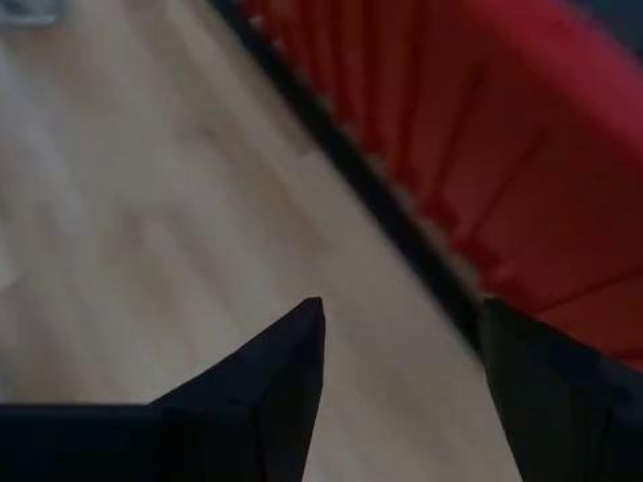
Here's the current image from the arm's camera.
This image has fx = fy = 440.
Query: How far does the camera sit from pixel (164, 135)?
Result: approx. 38.7 centimetres
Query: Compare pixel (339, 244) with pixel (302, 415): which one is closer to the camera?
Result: pixel (302, 415)
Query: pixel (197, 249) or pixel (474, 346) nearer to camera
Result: pixel (474, 346)
